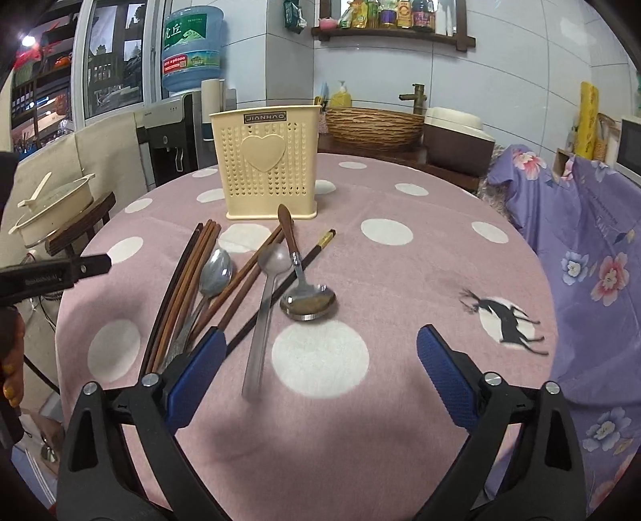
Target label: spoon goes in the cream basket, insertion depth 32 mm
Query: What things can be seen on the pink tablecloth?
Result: A cream perforated basket, several chopsticks and some spoons are on the pink tablecloth.
Query: Are the camera and the point at x=420, y=272 separated by more than 0.1 m? (Y/N)
Result: Y
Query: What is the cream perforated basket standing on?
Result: the table with the pink cloth
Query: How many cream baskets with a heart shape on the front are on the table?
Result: One
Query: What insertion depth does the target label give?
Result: 32 mm
